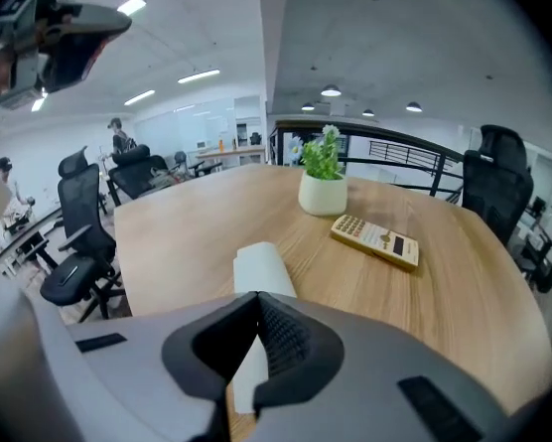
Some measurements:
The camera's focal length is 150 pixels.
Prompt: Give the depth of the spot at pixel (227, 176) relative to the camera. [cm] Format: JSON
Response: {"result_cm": 67.3}

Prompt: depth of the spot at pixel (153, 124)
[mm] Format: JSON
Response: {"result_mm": 3735}

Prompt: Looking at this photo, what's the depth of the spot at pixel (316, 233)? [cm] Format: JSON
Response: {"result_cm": 26.9}

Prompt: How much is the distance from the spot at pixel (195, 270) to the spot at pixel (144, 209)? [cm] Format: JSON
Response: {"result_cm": 37.7}

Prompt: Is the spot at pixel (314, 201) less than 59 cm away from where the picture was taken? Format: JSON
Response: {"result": true}

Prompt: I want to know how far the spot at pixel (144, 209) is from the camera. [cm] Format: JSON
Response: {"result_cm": 38.1}

